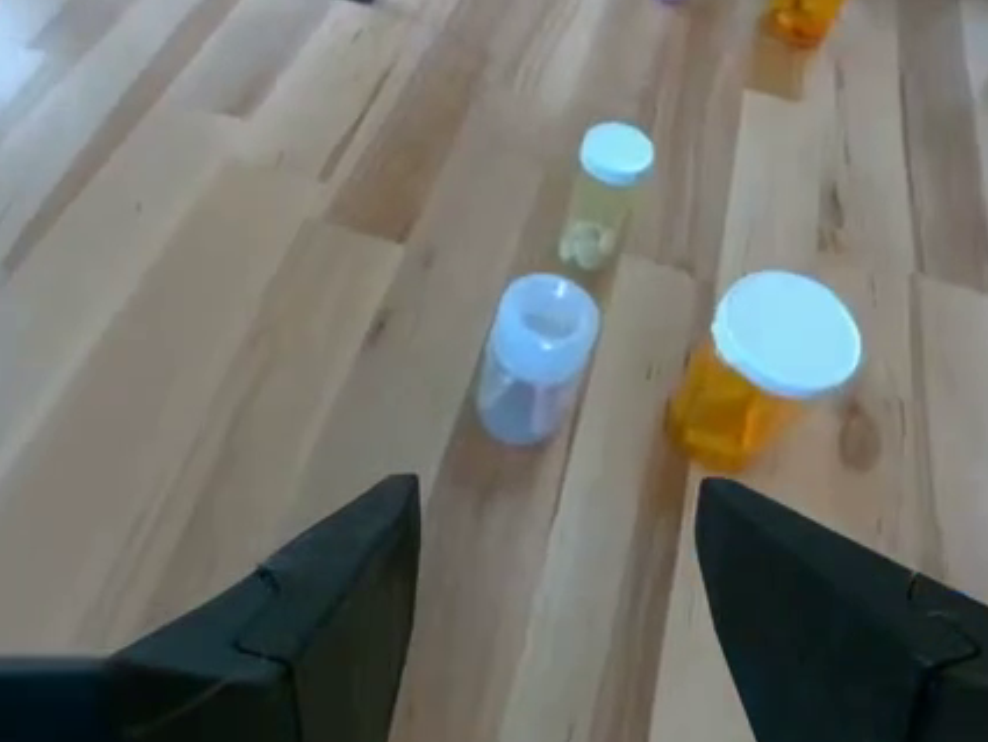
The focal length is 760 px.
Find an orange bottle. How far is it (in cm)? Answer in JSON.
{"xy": [775, 357], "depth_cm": 22.7}
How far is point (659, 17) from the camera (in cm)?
43.0
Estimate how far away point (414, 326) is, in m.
0.297
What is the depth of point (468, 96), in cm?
37.3
